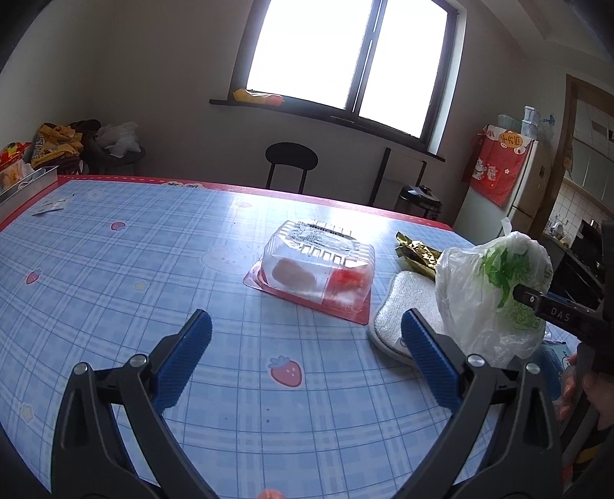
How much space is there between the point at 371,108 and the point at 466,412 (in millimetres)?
1619

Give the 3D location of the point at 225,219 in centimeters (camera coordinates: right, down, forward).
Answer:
(-12.9, -4.3, 35.6)

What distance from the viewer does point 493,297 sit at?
0.193 meters

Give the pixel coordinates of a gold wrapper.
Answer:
(416, 251)

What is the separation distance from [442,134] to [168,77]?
1760 mm

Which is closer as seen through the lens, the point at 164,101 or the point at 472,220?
the point at 164,101

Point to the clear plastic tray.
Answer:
(319, 269)

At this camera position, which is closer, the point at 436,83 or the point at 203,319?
the point at 203,319

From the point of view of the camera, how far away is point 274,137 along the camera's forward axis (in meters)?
1.137

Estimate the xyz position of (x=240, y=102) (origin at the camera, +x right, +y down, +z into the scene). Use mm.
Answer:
(-330, -702, 967)

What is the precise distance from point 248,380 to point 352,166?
1368 millimetres

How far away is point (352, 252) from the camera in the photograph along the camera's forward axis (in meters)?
0.257

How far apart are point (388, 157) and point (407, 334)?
148.8 cm

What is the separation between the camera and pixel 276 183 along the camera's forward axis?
1.279 meters

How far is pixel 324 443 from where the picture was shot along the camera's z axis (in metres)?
0.120

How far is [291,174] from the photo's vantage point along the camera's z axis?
1.276 meters

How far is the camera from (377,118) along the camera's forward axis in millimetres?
1356

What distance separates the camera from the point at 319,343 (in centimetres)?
20.0

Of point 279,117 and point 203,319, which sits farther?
point 279,117
